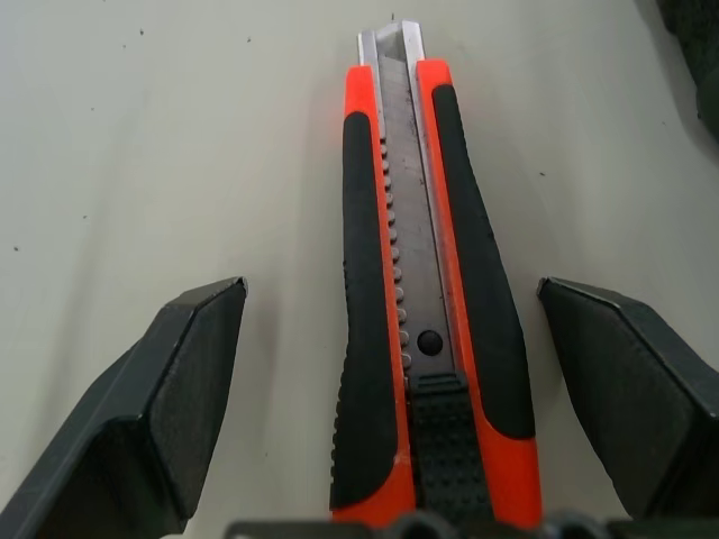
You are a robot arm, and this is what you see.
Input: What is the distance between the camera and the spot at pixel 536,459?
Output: That's 7.6 cm.
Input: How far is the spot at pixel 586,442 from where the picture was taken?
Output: Estimated at 9.3 cm.
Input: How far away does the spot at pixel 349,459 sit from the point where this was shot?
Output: About 7.4 cm.
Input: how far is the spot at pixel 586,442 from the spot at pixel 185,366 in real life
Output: Close to 8.2 cm.
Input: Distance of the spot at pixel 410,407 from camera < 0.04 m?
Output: Nope.
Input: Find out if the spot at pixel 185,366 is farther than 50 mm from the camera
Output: Yep.
